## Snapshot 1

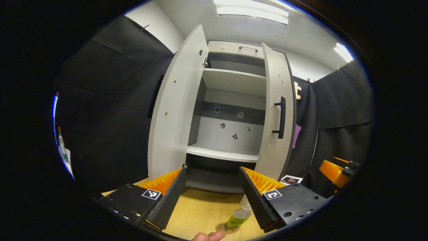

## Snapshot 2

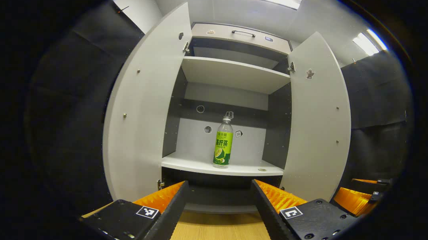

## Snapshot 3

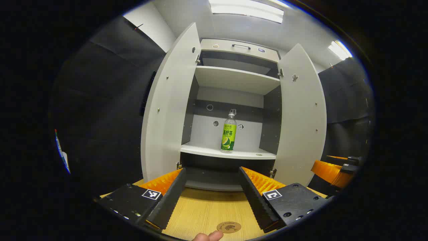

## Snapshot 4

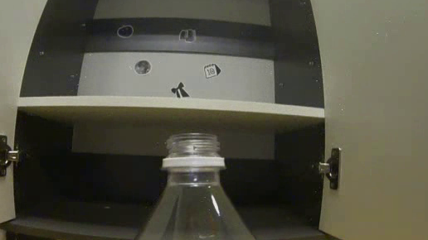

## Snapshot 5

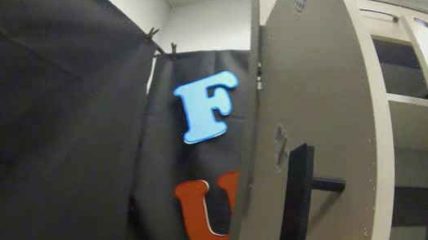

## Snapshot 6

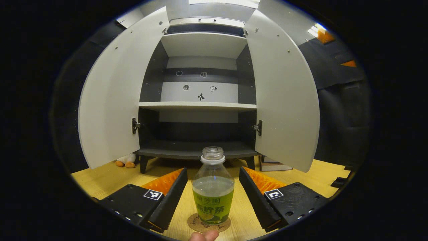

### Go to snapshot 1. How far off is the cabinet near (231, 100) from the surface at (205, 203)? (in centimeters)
73.8

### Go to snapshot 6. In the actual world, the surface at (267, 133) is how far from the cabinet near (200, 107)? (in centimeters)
25.5

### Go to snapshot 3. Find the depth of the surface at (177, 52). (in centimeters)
20.8

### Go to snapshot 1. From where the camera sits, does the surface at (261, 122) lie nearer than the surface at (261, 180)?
no

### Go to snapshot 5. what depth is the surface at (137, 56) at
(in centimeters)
116.4

